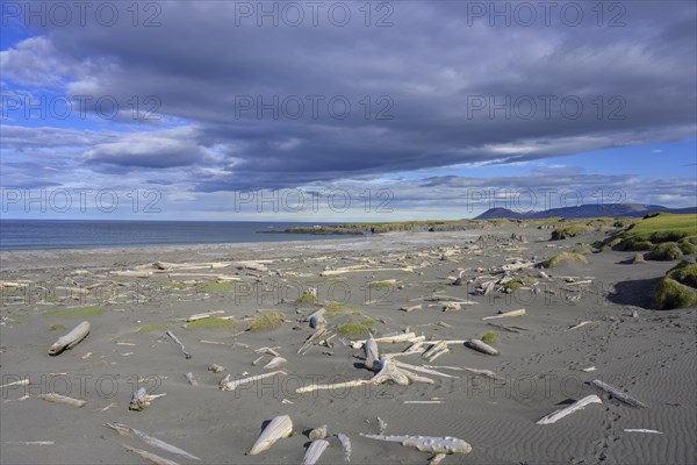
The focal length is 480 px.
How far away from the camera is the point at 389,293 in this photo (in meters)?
19.0

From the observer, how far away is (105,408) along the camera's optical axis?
7.84 metres

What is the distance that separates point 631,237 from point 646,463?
29.5 meters

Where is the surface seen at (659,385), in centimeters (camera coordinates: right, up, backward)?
(540, -266, -841)

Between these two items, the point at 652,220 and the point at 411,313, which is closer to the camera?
the point at 411,313

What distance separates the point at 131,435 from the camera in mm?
6820

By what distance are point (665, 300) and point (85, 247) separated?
51.8 m

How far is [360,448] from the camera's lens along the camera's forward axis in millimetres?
6297

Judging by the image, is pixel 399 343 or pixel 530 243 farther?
pixel 530 243

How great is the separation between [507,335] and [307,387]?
609 cm

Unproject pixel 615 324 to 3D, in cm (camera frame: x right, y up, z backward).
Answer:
(732, -254, -1328)

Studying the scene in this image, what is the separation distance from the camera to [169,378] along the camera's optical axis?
30.5 feet

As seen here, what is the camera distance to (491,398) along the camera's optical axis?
8.11 meters

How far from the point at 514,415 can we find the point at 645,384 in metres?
2.93

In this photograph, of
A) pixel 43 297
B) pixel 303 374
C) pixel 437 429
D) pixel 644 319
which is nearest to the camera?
pixel 437 429

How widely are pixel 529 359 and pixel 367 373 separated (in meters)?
3.65

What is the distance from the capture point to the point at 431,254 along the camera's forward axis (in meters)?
35.3

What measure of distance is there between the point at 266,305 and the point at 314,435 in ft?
33.4

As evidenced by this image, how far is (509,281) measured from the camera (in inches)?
731

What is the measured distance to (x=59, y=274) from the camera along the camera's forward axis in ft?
85.8

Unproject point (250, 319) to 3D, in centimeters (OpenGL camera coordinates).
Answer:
(-277, -244, -1364)

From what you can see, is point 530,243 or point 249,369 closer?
point 249,369

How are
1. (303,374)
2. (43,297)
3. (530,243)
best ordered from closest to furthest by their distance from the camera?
1. (303,374)
2. (43,297)
3. (530,243)
